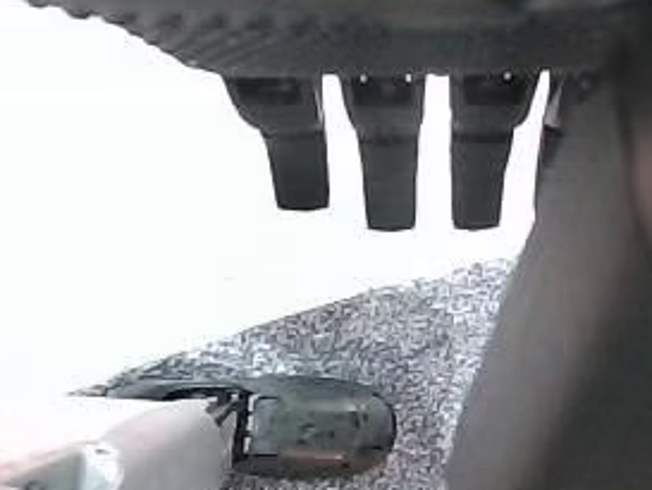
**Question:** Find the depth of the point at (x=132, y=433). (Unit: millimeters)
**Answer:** Maybe 283 mm.

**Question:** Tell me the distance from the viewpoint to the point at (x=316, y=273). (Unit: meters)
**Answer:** 0.557 m or so.

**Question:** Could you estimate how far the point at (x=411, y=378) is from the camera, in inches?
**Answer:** Looks like 21.0 in.

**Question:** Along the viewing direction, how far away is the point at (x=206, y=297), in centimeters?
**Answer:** 55.2 cm from the camera.

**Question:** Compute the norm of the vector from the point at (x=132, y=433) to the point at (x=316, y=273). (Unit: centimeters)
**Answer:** Best guess: 28.6 cm.

